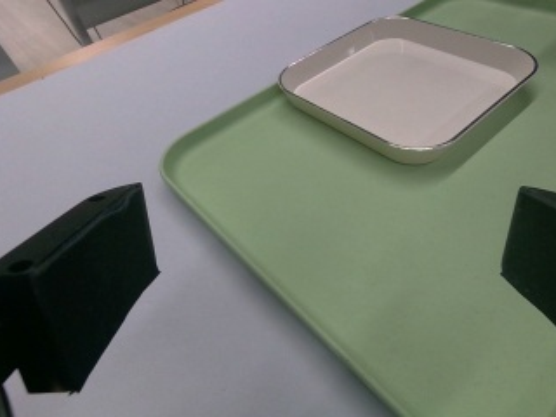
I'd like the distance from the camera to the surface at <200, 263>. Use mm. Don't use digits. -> two hundred fifteen millimetres
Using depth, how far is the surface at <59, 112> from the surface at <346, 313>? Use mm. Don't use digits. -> three hundred twenty-three millimetres
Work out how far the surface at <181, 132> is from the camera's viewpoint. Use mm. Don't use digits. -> three hundred four millimetres
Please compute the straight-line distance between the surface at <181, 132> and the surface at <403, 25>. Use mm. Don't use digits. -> two hundred twenty-four millimetres
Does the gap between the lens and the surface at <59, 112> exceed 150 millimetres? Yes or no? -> yes
